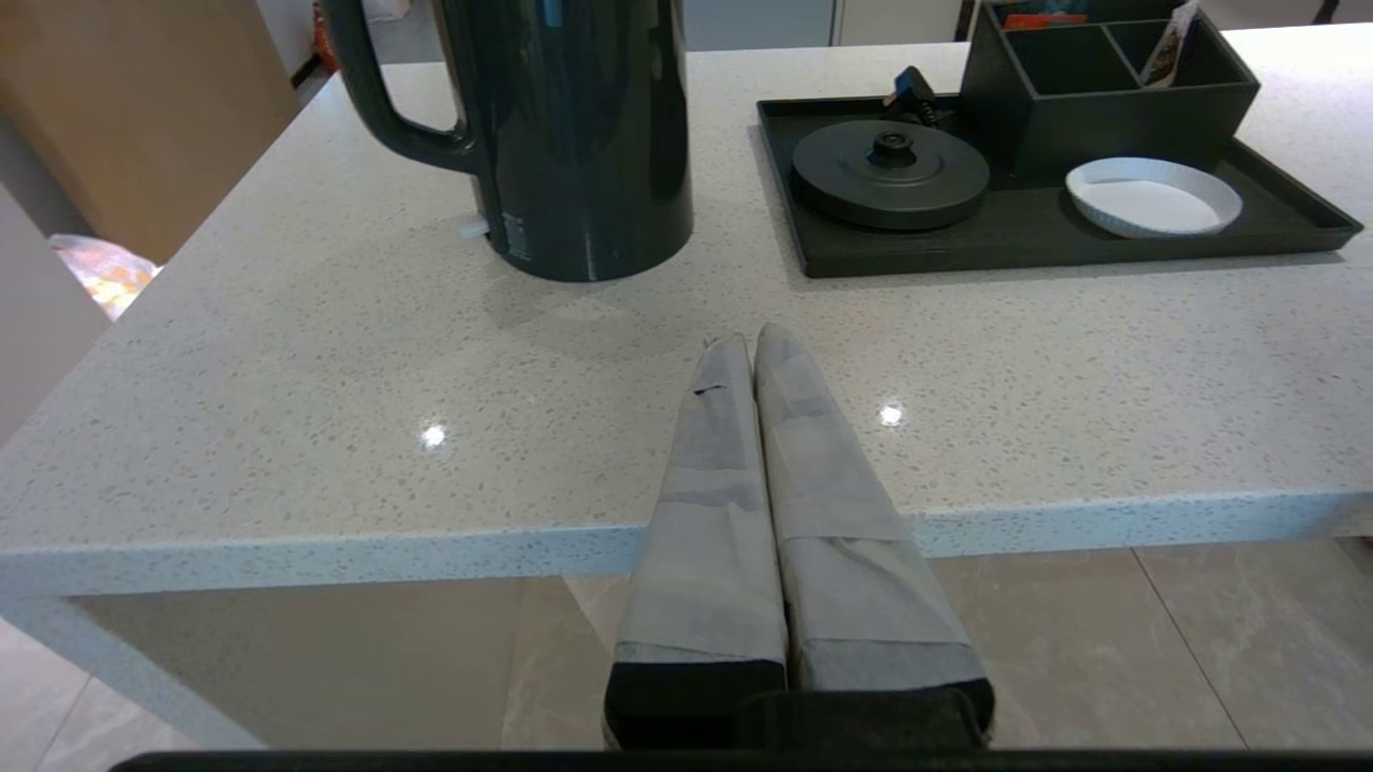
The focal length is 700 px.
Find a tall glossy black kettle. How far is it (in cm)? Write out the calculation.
Pixel: (564, 137)
Edges: (381, 140), (687, 140)
Size in the image = 687 − 381 = 306 px
True size ≈ 16.5 cm
Distance from the camera = focal length × true size ÷ size in the image = 700 × 16.5 ÷ 306 = 37.7 cm
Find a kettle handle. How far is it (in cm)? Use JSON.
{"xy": [441, 148], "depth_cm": 36.2}
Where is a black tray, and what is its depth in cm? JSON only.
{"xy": [1027, 232], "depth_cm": 46.8}
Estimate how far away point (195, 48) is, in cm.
180.9
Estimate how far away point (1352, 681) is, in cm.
108.2
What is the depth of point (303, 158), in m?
0.579
